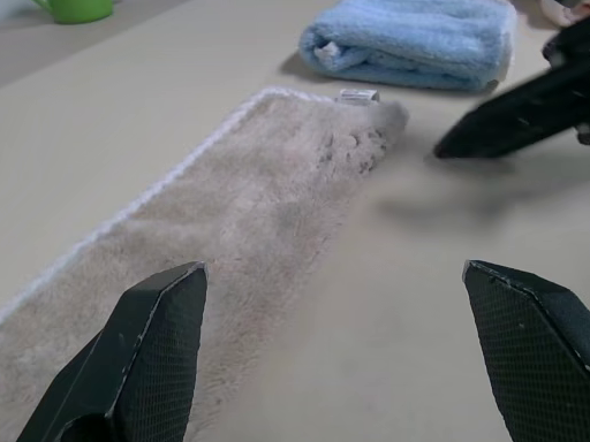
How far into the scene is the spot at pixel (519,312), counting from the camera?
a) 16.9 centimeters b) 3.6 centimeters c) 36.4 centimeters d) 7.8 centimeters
d) 7.8 centimeters
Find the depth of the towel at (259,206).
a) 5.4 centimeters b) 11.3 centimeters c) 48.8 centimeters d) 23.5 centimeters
d) 23.5 centimeters
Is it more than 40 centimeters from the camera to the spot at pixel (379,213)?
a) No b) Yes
a) No
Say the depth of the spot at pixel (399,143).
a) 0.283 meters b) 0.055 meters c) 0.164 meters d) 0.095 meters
a) 0.283 meters
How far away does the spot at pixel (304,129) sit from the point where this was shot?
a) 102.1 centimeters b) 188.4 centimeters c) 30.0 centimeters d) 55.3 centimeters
c) 30.0 centimeters
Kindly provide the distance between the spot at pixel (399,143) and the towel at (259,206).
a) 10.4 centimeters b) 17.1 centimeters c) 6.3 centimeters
a) 10.4 centimeters
